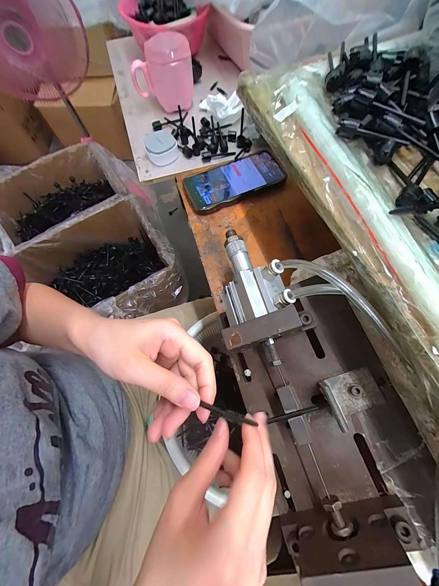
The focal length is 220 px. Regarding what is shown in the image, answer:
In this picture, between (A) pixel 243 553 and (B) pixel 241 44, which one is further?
(B) pixel 241 44

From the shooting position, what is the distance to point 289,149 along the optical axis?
9.12 inches

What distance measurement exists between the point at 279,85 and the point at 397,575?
0.416m

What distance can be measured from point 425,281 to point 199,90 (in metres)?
0.565

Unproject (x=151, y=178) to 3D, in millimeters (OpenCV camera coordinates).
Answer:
(-122, -206, 402)

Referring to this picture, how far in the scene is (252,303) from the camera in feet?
0.708

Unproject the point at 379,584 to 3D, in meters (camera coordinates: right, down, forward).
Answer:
(0.098, 0.179, 0.138)

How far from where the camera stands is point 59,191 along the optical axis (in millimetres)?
876

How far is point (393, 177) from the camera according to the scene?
0.682 ft

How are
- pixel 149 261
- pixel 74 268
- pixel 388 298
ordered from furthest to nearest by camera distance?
1. pixel 149 261
2. pixel 74 268
3. pixel 388 298

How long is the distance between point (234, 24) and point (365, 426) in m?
0.686

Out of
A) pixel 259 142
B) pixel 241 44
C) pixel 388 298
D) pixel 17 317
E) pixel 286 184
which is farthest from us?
pixel 241 44

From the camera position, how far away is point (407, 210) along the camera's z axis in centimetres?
17.3

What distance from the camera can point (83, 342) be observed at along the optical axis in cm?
18.9

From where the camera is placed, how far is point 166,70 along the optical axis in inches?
15.47

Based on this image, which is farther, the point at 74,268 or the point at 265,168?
the point at 74,268

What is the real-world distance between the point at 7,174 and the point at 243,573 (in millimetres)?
1177

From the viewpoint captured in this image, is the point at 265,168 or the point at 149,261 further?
the point at 149,261

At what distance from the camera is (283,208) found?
366 millimetres

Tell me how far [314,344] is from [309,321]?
33 mm

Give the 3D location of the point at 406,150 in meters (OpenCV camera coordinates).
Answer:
(0.182, -0.138, 0.218)

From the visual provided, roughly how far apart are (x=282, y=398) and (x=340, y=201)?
0.187 metres

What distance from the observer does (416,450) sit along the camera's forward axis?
19.9 centimetres
